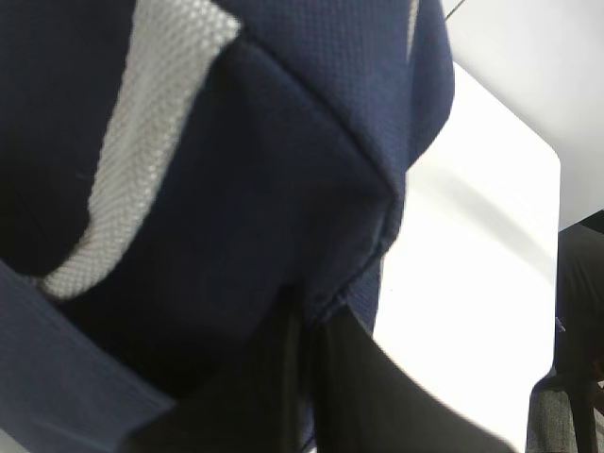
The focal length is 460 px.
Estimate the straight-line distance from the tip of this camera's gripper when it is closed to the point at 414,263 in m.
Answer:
0.32

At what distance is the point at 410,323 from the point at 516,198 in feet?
0.93

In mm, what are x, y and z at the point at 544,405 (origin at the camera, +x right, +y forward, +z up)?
(742, 1436, -596)

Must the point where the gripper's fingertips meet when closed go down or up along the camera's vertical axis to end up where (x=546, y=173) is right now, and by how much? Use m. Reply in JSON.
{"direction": "up", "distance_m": 0.085}

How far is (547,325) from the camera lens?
47.0cm

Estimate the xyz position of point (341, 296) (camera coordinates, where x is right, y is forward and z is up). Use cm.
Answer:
(0.9, 11.0, -2.0)

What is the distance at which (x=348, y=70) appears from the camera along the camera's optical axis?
99 mm

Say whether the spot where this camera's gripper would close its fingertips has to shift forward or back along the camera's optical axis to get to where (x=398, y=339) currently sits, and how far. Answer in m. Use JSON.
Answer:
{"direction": "forward", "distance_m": 0.247}

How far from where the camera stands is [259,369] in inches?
3.06

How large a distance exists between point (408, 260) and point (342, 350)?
347 millimetres

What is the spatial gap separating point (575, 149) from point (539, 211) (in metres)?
0.18

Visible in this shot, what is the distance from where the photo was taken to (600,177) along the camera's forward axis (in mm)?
704

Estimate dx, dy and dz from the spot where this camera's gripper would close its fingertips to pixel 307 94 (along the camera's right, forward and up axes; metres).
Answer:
(-0.001, -0.021, 0.057)

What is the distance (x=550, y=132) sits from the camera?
70.8 cm

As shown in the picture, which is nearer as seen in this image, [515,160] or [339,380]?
[339,380]

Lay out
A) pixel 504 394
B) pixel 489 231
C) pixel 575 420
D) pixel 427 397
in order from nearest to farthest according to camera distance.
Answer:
pixel 427 397, pixel 504 394, pixel 489 231, pixel 575 420

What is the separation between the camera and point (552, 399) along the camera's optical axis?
4.803ft

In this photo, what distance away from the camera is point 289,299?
10.7 cm

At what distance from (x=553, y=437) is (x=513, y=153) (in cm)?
115.0

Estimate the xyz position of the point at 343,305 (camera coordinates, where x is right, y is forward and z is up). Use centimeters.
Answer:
(0.9, 10.4, -2.1)

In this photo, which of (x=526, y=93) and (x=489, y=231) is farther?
(x=526, y=93)

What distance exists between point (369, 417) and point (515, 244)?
1.678ft

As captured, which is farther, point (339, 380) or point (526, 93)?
point (526, 93)

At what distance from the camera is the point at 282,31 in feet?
0.31

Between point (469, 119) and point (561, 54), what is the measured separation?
6.25 inches

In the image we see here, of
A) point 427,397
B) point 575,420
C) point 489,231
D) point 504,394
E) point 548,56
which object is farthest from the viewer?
point 575,420

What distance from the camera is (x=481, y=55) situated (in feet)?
2.29
